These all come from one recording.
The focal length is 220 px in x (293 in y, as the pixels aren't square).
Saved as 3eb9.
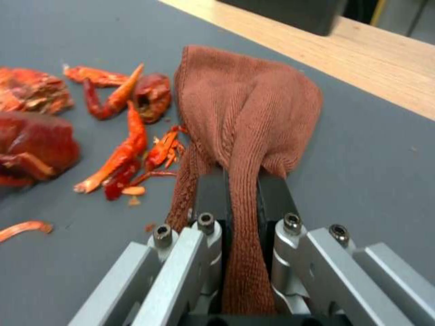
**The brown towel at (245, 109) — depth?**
14 centimeters.

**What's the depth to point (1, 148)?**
14 centimeters.

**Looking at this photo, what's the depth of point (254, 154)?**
12 centimeters.

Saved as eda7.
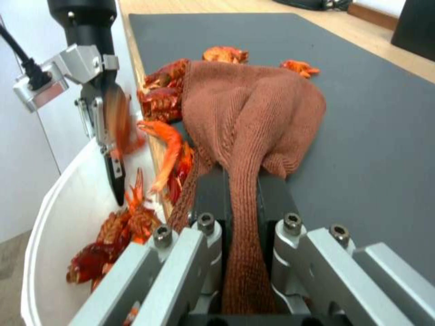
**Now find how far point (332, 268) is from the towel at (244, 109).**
9 centimeters.

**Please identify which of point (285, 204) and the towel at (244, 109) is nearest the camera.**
Point (285, 204).

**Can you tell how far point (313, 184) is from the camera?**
17 centimeters.

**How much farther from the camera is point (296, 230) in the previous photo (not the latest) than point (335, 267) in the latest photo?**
2 centimeters.

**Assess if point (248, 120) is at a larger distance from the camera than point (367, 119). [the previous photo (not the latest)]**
No.

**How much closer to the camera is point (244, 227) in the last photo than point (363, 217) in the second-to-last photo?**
4 centimeters.

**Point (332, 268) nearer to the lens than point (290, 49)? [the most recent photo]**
Yes.

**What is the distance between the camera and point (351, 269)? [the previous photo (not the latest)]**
6 centimeters.

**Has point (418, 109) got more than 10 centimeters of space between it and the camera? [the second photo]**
Yes.

